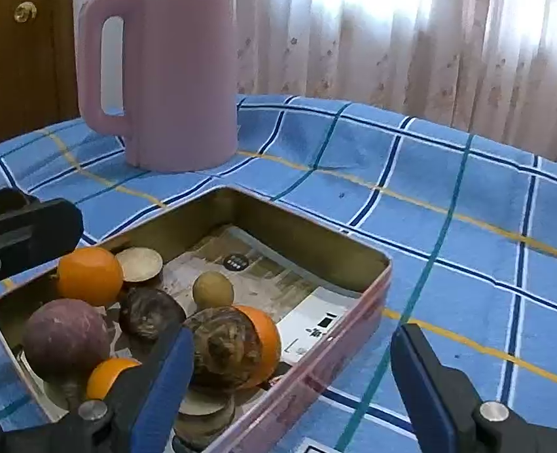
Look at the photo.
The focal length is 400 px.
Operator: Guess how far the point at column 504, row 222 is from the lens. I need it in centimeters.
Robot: 34.4cm, roughly.
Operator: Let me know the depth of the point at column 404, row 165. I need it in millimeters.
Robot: I'd say 407mm.
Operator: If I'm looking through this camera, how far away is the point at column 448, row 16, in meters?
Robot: Roughly 1.156m.
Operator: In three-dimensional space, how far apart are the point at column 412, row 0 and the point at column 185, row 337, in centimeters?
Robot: That's roughly 137.0cm.
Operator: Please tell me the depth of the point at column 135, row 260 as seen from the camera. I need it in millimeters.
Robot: The point at column 135, row 260 sits about 243mm away.
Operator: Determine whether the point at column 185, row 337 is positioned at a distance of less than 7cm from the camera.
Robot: No.
